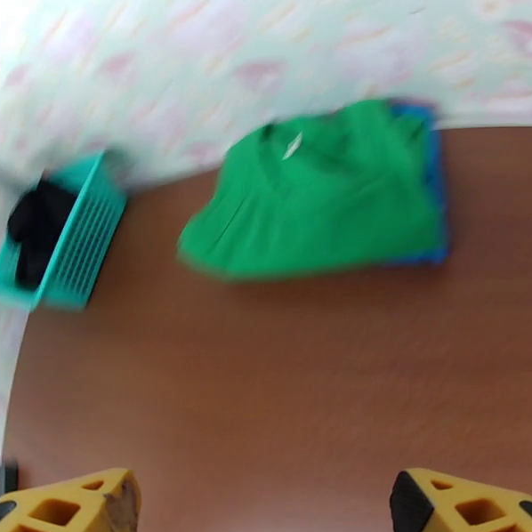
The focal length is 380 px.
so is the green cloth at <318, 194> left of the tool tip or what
No
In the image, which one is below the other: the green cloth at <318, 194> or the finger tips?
The finger tips
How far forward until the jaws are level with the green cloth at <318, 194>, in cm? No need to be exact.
26
